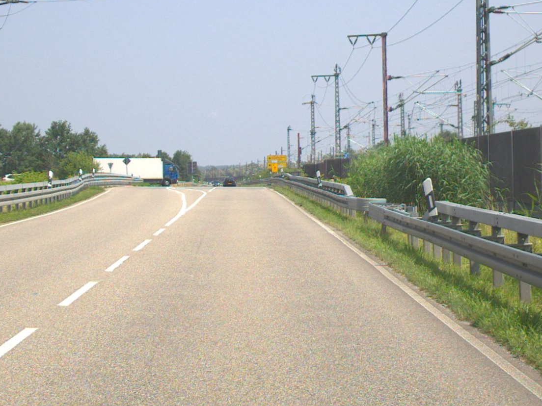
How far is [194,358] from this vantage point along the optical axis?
13169 millimetres

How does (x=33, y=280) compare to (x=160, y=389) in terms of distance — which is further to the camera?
(x=33, y=280)

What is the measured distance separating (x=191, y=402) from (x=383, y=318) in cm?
602

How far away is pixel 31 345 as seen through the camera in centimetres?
1393

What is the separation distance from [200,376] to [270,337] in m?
2.69

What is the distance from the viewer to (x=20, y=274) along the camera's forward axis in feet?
74.4

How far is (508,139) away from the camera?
56418 millimetres

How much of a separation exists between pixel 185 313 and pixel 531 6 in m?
51.4

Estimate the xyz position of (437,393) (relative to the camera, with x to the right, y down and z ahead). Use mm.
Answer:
(1110, 1262, 11215)

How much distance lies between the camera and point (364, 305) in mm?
18201

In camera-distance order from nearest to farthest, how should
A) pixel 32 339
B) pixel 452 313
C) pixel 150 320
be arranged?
pixel 32 339 → pixel 150 320 → pixel 452 313

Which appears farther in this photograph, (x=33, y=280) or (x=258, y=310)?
(x=33, y=280)

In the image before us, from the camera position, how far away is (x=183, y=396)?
434 inches

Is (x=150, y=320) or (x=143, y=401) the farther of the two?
(x=150, y=320)

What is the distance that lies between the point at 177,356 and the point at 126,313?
3.66 metres

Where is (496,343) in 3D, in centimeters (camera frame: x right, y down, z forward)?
(192, 119, 1438)

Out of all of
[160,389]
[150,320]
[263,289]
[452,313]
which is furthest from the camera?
[263,289]

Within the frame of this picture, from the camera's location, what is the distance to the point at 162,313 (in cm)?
1696

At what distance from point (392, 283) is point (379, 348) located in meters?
7.64

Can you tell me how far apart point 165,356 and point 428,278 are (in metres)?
8.74

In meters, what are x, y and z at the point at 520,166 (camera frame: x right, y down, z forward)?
(8.01, -1.15, 54.06)

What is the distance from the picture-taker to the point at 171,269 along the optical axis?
23908mm

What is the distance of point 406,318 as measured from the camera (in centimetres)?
1653
